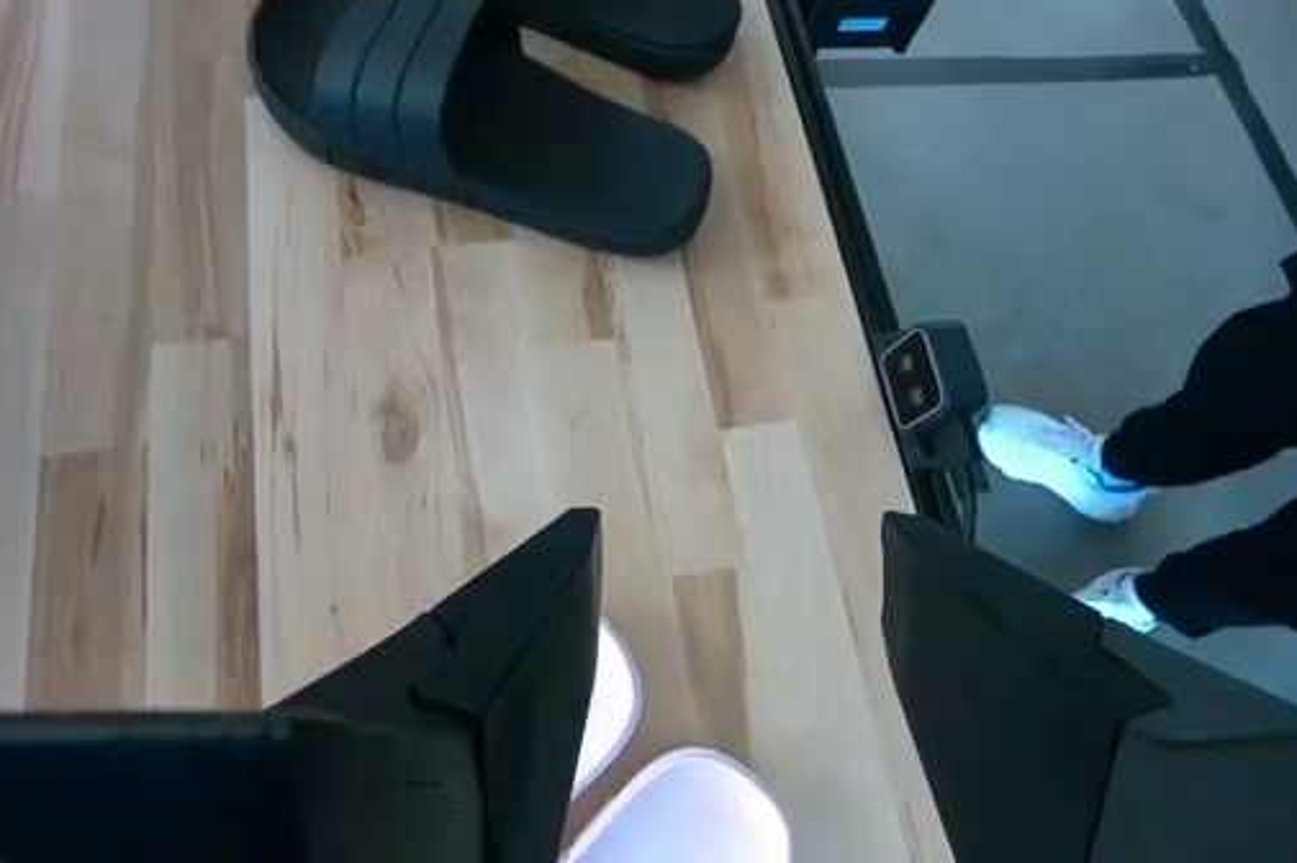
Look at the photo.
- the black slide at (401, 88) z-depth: 40 centimeters.
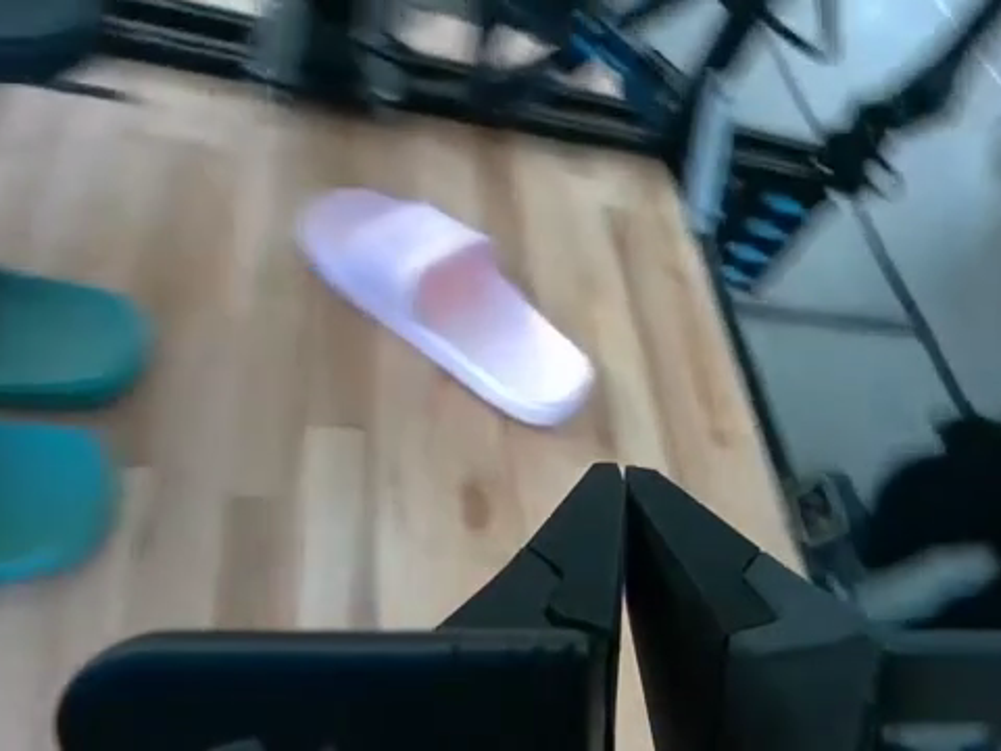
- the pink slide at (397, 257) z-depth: 49 centimeters.
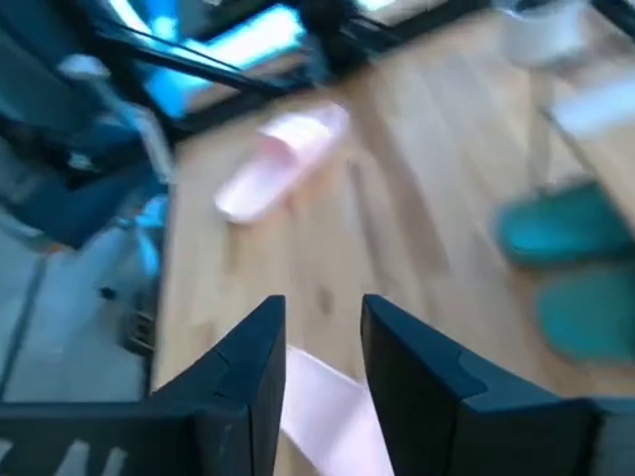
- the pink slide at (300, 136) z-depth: 63 centimeters.
